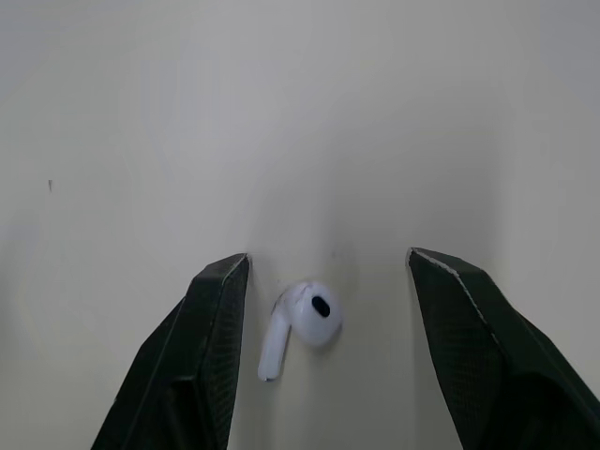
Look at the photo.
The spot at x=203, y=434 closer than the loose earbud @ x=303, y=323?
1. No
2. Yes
2
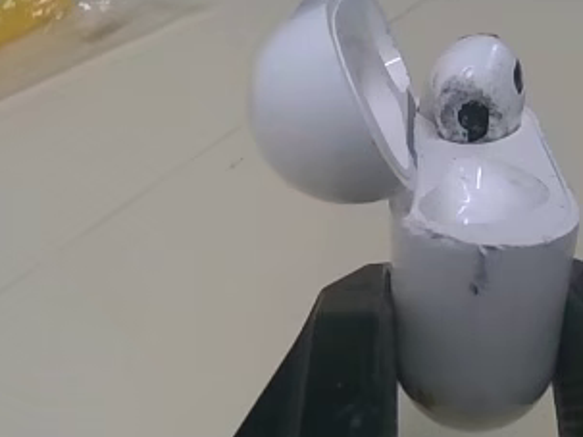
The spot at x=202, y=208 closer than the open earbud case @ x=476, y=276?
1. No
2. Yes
1
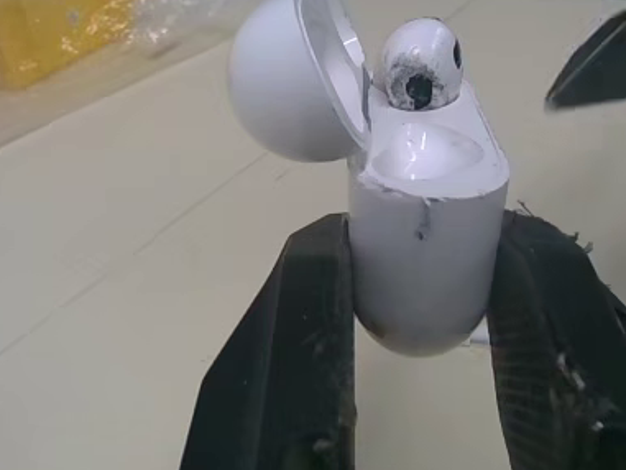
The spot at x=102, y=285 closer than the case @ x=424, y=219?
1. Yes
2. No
2
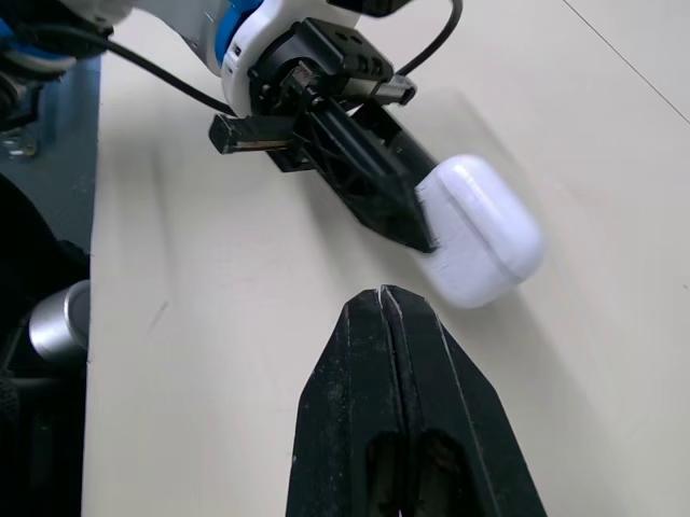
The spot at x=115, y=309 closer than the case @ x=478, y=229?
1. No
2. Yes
1
